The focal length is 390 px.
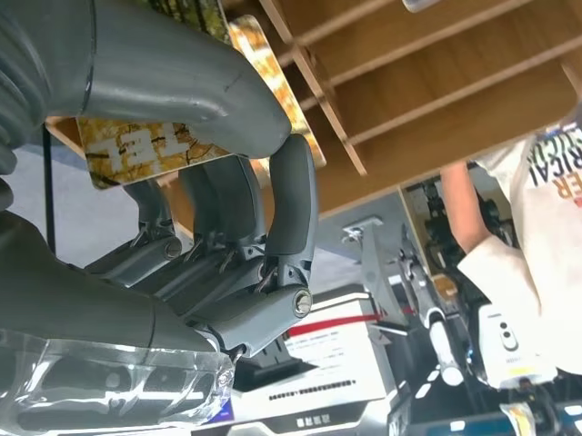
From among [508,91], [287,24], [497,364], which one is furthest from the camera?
[497,364]

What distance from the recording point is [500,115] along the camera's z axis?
185mm

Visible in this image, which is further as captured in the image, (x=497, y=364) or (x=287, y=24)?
(x=497, y=364)

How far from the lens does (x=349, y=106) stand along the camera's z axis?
182 mm

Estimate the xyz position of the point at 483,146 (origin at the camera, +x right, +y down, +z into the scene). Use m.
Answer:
(0.090, -0.033, 0.185)

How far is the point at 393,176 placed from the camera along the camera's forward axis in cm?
19.7

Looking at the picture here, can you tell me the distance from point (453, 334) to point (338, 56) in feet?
6.709

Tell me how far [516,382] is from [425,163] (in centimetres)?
201.3

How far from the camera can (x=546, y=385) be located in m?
1.839

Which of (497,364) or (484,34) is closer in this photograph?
(484,34)

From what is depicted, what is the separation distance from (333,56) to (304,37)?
0.073 feet

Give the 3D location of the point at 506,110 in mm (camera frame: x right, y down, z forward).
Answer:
(100, -50, 184)

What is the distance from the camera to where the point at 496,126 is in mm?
185

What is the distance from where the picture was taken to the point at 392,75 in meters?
0.177

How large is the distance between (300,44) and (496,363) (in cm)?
200.2

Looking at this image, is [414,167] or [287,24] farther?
[414,167]

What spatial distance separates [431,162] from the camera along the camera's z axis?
19.2 cm

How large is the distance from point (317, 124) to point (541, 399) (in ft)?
7.039

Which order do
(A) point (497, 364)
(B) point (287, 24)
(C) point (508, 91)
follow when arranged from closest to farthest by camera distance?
(B) point (287, 24) → (C) point (508, 91) → (A) point (497, 364)

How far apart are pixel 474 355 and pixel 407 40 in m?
2.048

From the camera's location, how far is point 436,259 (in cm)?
214.8

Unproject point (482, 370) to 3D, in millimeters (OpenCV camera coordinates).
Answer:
(882, 703, 1810)

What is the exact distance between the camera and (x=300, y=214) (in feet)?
0.464
